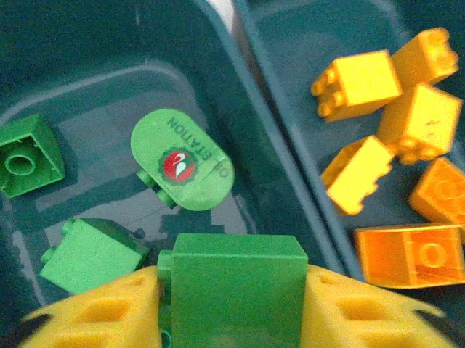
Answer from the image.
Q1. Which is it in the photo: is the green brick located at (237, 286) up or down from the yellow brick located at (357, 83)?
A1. down

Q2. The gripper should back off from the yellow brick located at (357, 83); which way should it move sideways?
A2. left

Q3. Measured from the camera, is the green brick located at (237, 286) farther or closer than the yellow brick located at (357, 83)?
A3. closer

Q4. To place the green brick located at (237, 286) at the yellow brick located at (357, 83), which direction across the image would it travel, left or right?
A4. right

